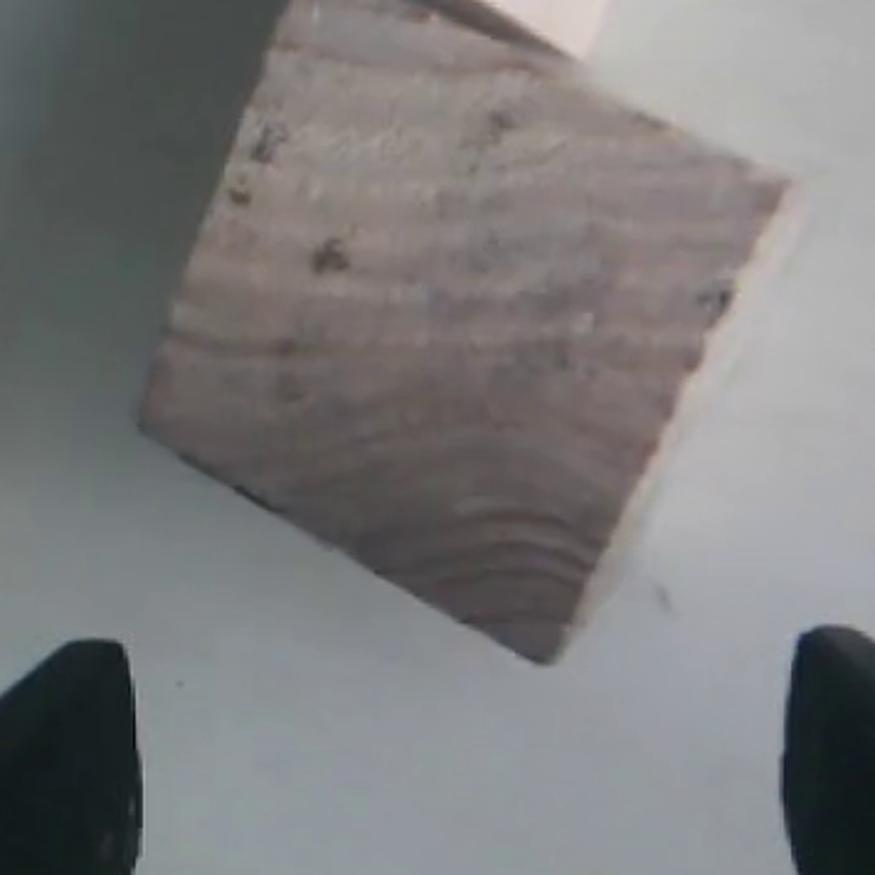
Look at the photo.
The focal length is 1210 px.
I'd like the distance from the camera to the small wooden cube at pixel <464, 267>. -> Around 10.8 centimetres.
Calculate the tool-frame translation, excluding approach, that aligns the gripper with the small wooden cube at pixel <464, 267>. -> Shift it 0.0 centimetres to the right and 4.6 centimetres up.
